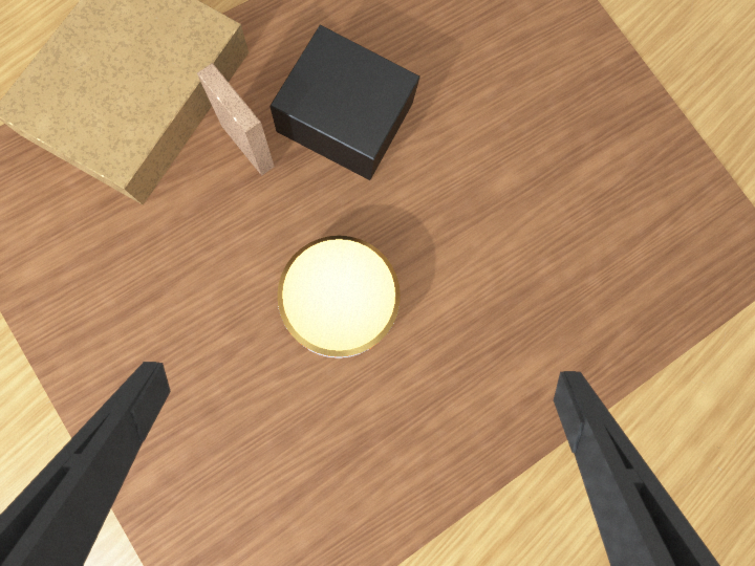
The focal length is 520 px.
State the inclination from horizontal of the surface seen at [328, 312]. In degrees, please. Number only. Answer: 0
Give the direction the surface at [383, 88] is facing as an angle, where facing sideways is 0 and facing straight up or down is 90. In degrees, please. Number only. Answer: 90
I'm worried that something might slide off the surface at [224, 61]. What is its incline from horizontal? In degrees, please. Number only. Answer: 90
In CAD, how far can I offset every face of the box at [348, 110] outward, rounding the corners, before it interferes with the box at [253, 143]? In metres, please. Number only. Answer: 0.019
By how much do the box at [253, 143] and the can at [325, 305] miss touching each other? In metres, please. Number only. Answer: 0.072
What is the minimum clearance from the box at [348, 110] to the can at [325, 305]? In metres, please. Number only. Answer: 0.056
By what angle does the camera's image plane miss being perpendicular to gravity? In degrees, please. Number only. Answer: 11
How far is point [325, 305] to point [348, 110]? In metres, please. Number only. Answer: 0.141
